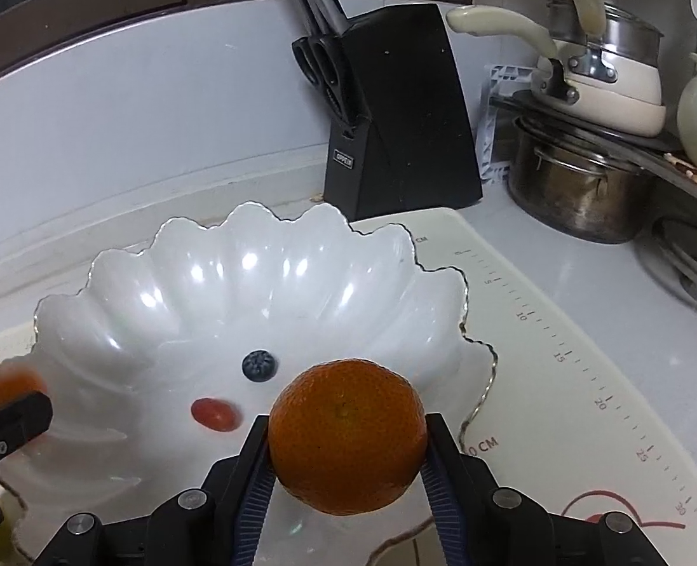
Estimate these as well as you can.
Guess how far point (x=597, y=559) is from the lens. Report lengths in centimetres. 5.0 centimetres.
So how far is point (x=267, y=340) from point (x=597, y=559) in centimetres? 24.7 centimetres.
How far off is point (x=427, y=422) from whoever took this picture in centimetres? 10.7 centimetres.
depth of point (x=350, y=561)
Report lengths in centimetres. 11.4 centimetres.
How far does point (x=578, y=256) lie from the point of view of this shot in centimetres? 37.3 centimetres.
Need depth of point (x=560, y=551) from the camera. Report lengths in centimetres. 5.7 centimetres.
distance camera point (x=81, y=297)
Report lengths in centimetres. 24.0 centimetres.
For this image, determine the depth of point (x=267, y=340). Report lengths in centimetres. 27.2 centimetres.
